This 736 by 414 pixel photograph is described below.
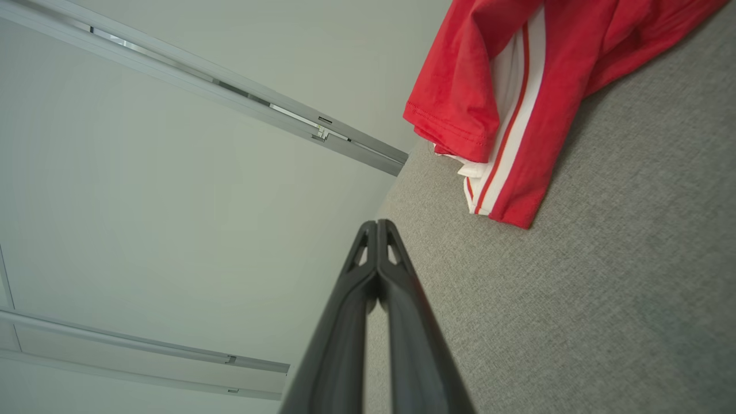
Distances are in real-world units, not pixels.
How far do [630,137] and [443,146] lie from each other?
0.124m

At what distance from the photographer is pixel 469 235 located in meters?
0.244

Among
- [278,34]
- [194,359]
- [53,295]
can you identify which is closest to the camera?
[278,34]

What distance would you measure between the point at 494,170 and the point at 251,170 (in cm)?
61.6

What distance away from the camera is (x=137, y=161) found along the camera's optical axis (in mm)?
640

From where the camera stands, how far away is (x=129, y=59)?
0.530 meters

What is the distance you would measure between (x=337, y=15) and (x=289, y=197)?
426mm

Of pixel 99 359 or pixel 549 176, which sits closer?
pixel 549 176

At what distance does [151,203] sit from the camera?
27.14 inches

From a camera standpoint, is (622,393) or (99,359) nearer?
(622,393)

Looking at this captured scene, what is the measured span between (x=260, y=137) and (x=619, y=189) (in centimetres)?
64.9

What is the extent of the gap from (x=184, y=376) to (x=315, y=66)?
111.0 centimetres

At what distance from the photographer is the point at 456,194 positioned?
0.920 feet

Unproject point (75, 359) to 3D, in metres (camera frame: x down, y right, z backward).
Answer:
(0.502, -0.949, -0.857)

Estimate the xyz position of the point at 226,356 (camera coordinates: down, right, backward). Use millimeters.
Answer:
(541, -506, -996)

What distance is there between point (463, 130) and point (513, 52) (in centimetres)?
6.2

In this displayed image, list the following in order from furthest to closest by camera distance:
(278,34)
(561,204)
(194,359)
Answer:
(194,359) → (278,34) → (561,204)

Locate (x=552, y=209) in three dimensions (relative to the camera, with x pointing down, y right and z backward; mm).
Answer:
(3, 120, -184)

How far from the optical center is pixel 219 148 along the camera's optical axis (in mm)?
652

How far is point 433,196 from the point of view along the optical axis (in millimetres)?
319

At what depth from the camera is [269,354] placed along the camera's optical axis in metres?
1.015

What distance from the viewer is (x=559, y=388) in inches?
5.88

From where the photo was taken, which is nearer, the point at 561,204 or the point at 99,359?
the point at 561,204
